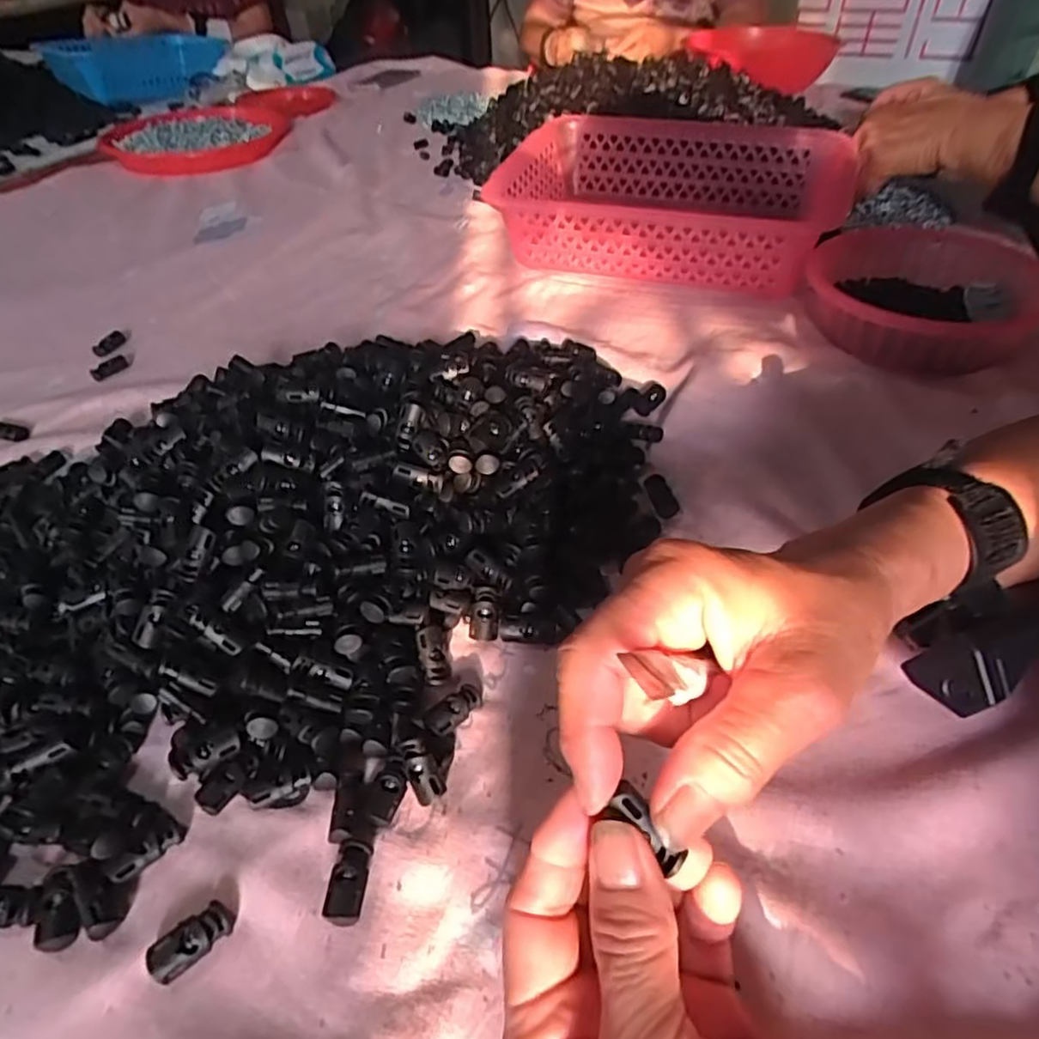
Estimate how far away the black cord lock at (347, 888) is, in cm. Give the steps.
Edges: (357, 841), (338, 925)
Actual size ~ 3.2 cm
Size in the image = sqrt((357 - 338)**2 + (925 - 841)**2) = 86 px
Focal length ~ 670 px
Distance = focal length * actual size / size in the image = 670 * 3.2 / 86 = 24.9 cm
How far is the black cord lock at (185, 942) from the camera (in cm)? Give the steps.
Edges: (148, 973), (229, 908)
Actual size ~ 3.7 cm
Size in the image = sqrt((229 - 148)**2 + (973 - 908)**2) = 104 px
Distance = focal length * actual size / size in the image = 670 * 3.7 / 104 = 23.8 cm
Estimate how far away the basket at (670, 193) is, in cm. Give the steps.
Edges: (482, 193), (849, 212)
Actual size ~ 36.2 cm
Size in the image = sqrt((849 - 482)**2 + (212 - 193)**2) = 367 px
Distance = focal length * actual size / size in the image = 670 * 36.2 / 367 = 66.1 cm
